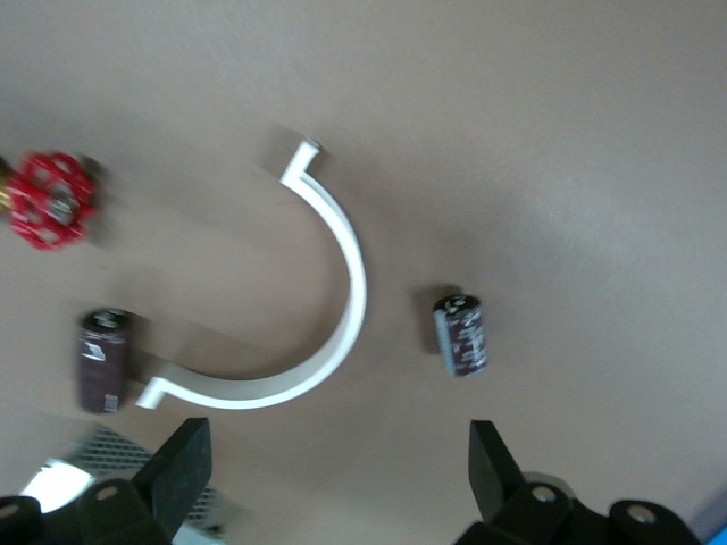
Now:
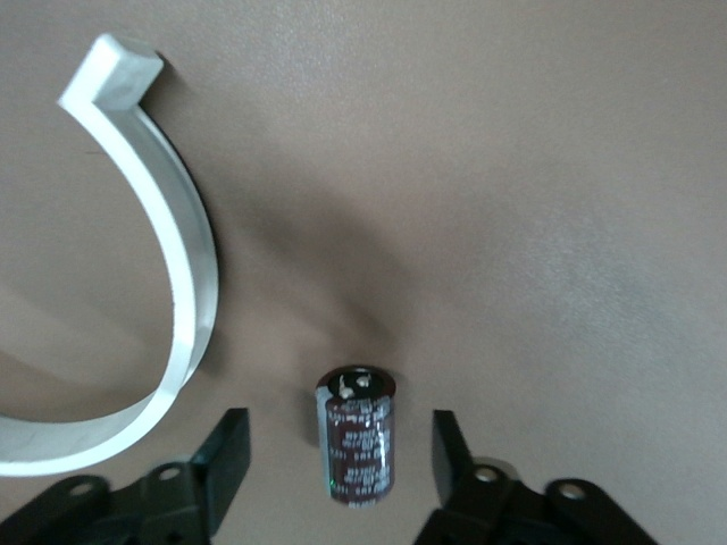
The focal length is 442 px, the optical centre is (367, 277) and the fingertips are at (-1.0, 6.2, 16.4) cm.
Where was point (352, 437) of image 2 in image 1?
[462, 333]
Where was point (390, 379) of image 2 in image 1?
[474, 298]
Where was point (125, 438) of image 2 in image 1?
[326, 370]
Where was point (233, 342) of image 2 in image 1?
[375, 296]
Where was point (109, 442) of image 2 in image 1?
[316, 375]
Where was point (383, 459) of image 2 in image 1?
[482, 342]
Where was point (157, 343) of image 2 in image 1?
[328, 309]
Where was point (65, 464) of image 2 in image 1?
[289, 394]
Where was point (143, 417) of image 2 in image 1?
[336, 355]
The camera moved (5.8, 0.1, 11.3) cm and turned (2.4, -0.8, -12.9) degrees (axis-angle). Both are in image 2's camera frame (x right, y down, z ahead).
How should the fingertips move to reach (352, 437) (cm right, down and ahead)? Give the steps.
Same point in image 1: (462, 333)
Lens distortion: small
Without the rotation = (462, 333) rotated by (-2.4, 0.8, 12.9) degrees = (452, 373)
Shift in x = 452 − 352 = 100 px
Pixels from centre = 452 − 367 = 85 px
Depth = (focal length × move right − pixels from centre × move ahead) / shift = (442 × 5.8 − 85 × 11.3) / 100 = (2563.6 − 960.5) / 100 = 1603.1 / 100 = 16.0 cm
Right of the camera = (x − centre x) × depth / focal length = (352 − 367) × 16.0 / 442 = -0.5 cm
Down from the camera = (y − centre y) × depth / focal length = (437 − 277) × 16.0 / 442 = 5.8 cm
Offset = (right, down, depth) − fingertips = (-0.5, 5.8, 16.0) − (-1.0, 6.2, 16.4) = (0.5, -0.4, -0.4) cm
Would the fingertips close on that exact spot? yes
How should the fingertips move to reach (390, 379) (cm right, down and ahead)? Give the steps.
Same point in image 1: (474, 298)
Lens distortion: small
Without the rotation = (474, 298) rotated by (-2.4, 0.8, 12.9) degrees = (471, 341)
Shift in x = 471 − 390 = 81 px
Pixels from centre = 471 − 367 = 104 px
Depth = (focal length × move right − pixels from centre × move ahead) / shift = (442 × 5.8 − 104 × 11.3) / 81 = (2563.6 − 1175.2) / 81 = 1388.4 / 81 = 17.1 cm
Right of the camera = (x − centre x) × depth / focal length = (390 − 367) × 17.1 / 442 = 0.9 cm
Down from the camera = (y − centre y) × depth / focal length = (379 − 277) × 17.1 / 442 = 3.9 cm
Offset = (right, down, depth) − fingertips = (0.9, 3.9, 17.1) − (-1.0, 6.2, 16.4) = (1.9, -2.3, 0.7) cm
Would the fingertips close on that exact spot? no
